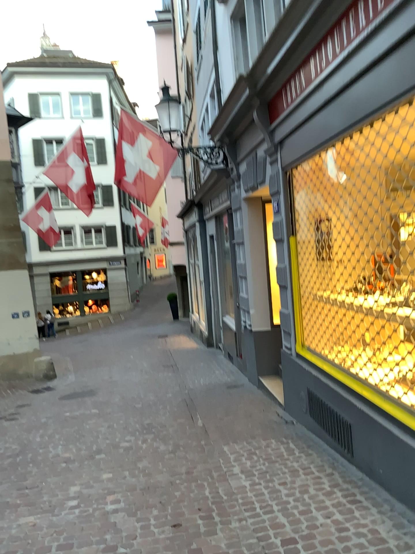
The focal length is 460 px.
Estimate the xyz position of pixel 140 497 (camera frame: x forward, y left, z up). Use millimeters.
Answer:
(3674, 526, -1805)

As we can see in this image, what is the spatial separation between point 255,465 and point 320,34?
3660 mm

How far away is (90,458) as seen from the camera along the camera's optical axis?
468 cm

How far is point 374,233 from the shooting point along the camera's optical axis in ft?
11.4

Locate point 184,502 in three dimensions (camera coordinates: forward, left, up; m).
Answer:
(3.53, 0.17, -1.77)

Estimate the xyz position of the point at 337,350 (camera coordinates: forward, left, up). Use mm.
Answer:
(4504, -1277, -777)

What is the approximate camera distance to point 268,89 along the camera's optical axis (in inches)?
189

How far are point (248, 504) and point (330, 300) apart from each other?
2033 mm

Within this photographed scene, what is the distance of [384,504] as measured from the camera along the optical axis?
3.14 meters

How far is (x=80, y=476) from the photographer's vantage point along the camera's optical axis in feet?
13.9

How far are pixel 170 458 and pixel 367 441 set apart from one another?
192cm

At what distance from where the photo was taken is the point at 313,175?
14.7 ft

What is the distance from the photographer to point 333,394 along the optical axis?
4.13 m

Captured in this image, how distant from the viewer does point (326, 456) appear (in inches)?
163

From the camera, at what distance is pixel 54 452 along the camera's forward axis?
4965 millimetres

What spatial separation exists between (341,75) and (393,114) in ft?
2.01

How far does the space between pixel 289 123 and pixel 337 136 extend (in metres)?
0.91

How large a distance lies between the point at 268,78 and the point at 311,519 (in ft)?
12.9
